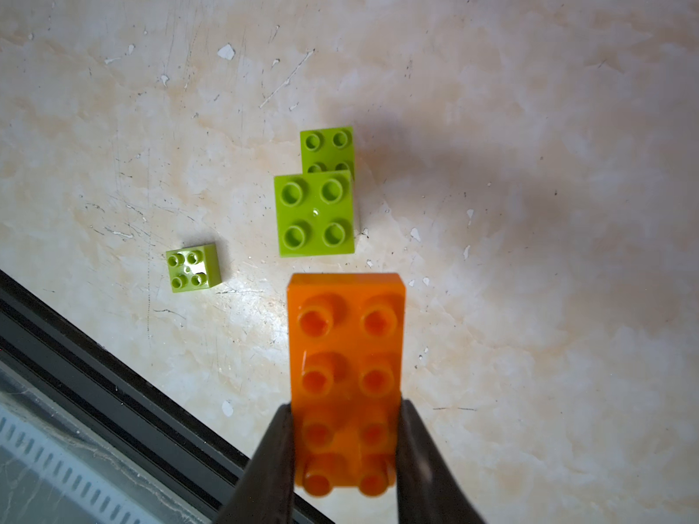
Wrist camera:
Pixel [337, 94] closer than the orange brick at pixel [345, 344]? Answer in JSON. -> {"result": false}
